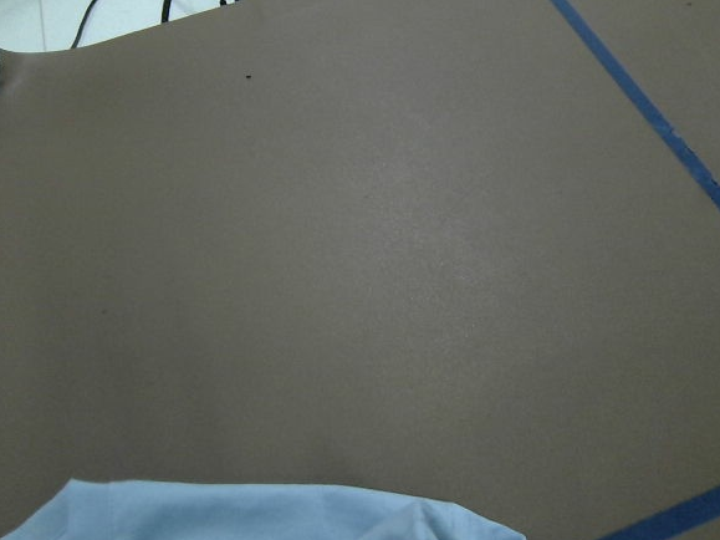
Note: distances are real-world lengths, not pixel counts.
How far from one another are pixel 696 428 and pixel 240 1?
1.277ft

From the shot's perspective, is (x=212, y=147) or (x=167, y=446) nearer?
(x=167, y=446)

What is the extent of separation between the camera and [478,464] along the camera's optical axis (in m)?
0.247

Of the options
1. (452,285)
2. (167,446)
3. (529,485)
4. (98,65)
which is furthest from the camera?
(98,65)

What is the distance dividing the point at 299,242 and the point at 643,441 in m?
0.192

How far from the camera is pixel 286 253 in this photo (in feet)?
1.014

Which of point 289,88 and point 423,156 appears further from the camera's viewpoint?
point 289,88

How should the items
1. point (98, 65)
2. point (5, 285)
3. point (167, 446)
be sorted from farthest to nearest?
point (98, 65)
point (5, 285)
point (167, 446)

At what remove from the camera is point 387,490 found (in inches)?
9.67

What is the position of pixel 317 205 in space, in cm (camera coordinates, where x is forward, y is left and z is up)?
(32.3, 2.4, 3.6)

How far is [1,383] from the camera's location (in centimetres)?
28.7

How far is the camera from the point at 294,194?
328mm

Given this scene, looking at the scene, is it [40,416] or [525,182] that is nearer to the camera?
[40,416]

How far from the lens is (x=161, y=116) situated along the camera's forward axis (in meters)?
0.367

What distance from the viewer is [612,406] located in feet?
0.832

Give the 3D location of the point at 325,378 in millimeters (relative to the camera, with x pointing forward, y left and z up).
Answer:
(273, 16, -52)

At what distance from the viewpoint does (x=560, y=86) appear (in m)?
0.350

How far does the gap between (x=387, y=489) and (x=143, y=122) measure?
0.876 ft

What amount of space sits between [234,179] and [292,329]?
104 millimetres

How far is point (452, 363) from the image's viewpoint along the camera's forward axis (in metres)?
0.271

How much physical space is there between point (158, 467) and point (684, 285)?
264 mm

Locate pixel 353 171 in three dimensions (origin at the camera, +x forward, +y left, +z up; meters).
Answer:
(0.333, 0.004, 0.057)

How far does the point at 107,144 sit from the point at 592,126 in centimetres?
29.2
